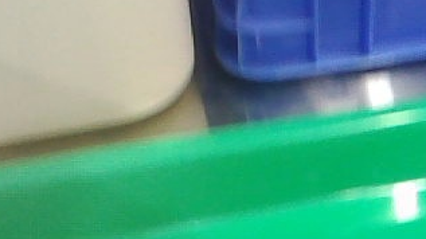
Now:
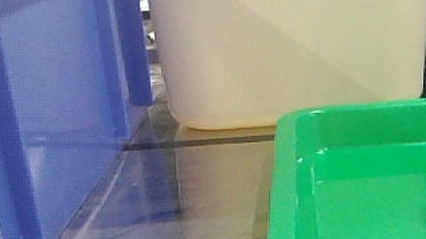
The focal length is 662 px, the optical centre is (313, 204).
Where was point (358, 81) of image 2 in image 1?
[58, 80]
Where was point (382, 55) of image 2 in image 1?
[95, 31]
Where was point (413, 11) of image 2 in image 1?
out of view
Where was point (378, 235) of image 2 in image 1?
out of view
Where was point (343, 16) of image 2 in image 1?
out of view
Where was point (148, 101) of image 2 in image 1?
out of view
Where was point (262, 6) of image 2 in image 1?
out of view
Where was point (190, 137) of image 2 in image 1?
out of view
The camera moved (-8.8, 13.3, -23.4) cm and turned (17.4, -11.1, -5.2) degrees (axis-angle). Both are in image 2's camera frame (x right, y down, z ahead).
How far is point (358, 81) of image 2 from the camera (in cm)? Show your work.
Same point in image 1: (58, 80)
Lens distortion: small
Without the rotation = (58, 80) rotated by (-17.4, 11.1, 5.2) degrees = (202, 269)
Shift in y = 269 - 81 = 188 px
Pixels from centre = 269 - 204 = 65 px
Depth = (focal length * move down - pixels from centre * move ahead) / shift = (662 * 13.3 - 65 * (-23.4)) / 188 = (8804.6 - (-1521)) / 188 = 10325.6 / 188 = 54.9 cm
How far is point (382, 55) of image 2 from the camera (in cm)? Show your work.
Same point in image 1: (95, 31)
Lens distortion: small
Without the rotation = (95, 31) rotated by (-17.4, 11.1, 5.2) degrees = (242, 227)
Shift in y = 227 - 55 = 172 px
Pixels from centre = 227 - 204 = 23 px
Depth = (focal length * move down - pixels from centre * move ahead) / shift = (662 * 13.3 - 23 * (-23.4)) / 172 = (8804.6 - (-538.2)) / 172 = 9342.8 / 172 = 54.3 cm
